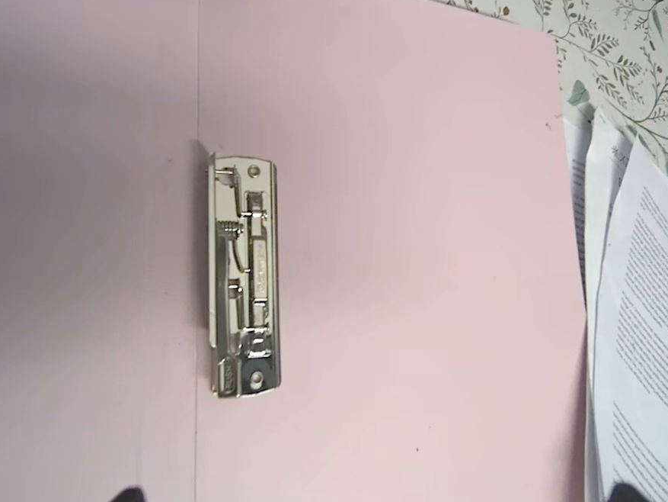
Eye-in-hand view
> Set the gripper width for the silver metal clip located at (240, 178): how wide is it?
2.9 centimetres
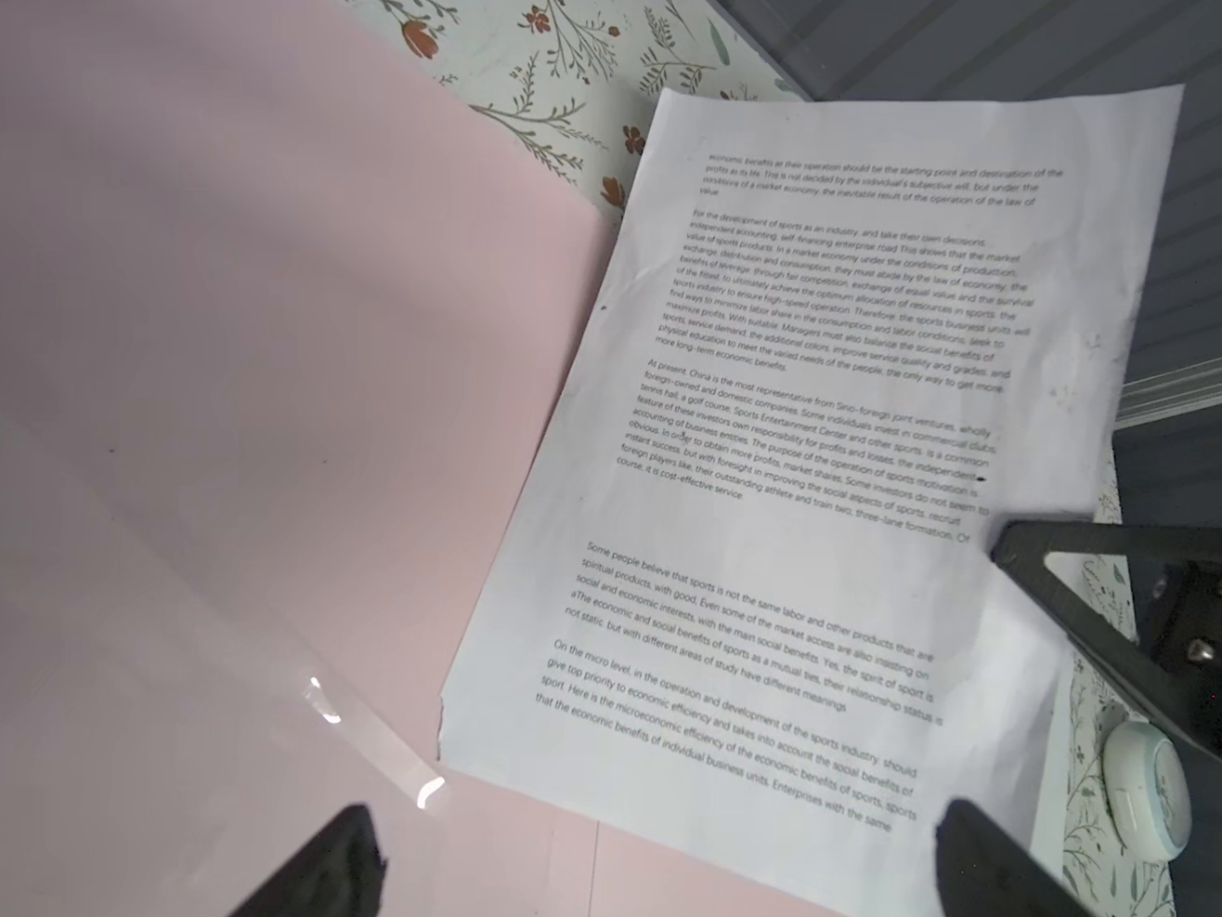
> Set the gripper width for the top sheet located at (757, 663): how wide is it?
19.9 centimetres
